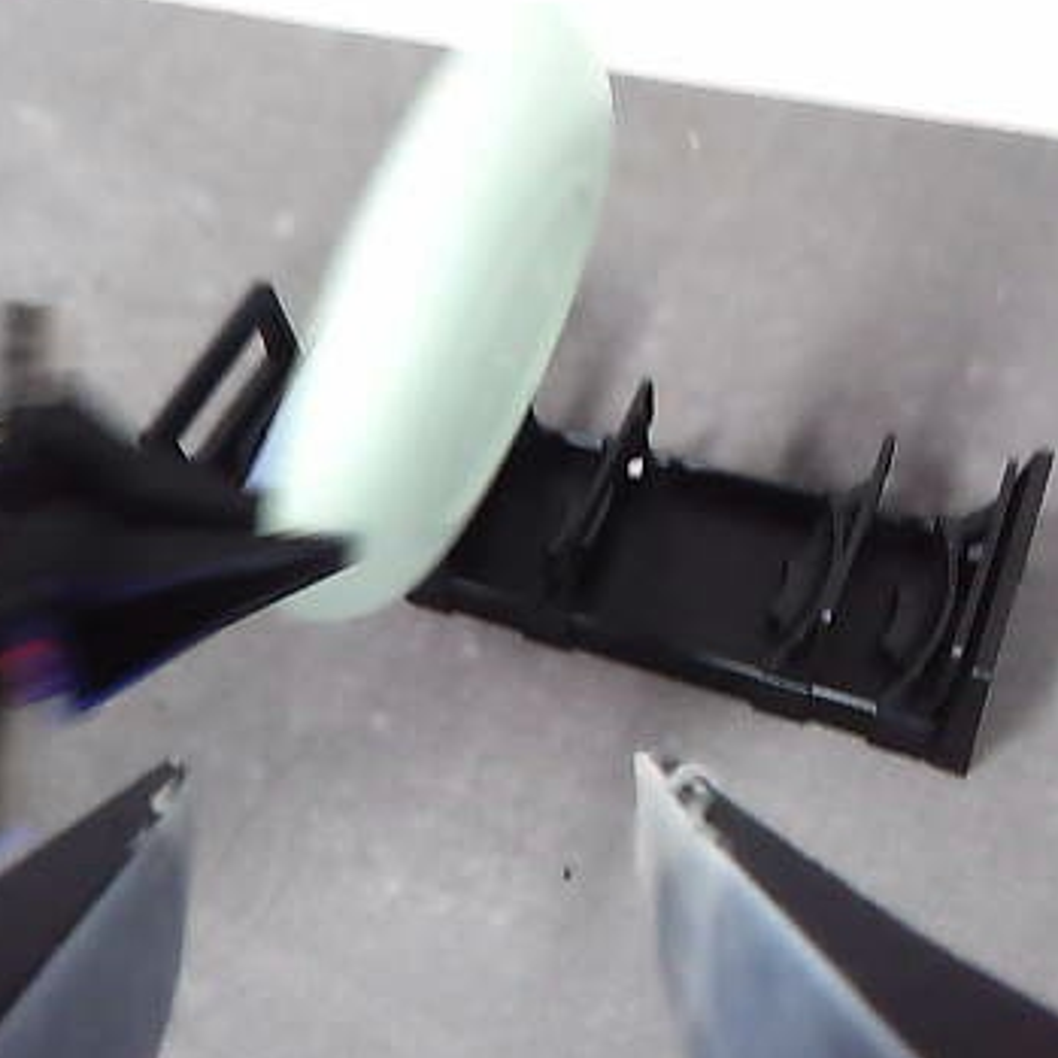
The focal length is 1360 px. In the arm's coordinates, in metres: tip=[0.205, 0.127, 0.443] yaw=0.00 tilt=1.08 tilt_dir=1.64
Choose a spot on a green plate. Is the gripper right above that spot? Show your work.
Green plate: at (447, 307)
Where the gripper would land: below the picture
Gap right in the picture ≈ -0.017 m
Gap up in the picture ≈ 0.242 m
Picture right, in the arm's axes = (cos(yaw), sin(yaw)) = (cos(0.00), sin(0.00)) = (1.000, 0.000)
Picture up, in the arm's axes = (-sin(yaw), cos(yaw)) = (0.000, 1.000)
Move = gap right × picture right + gap up × picture up = -0.017 × (1.000, 0.000) + 0.242 × (0.000, 1.000) = (-0.017, 0.242) m
Goal = tip + move = (0.205, 0.127) + (-0.017, 0.242) = (0.188, 0.369) m
Length of the move = √((-0.017)² + 0.242²) = 0.243 m
Lined up (within 0.02 m)? 0.243 ≥ 0.02, so no
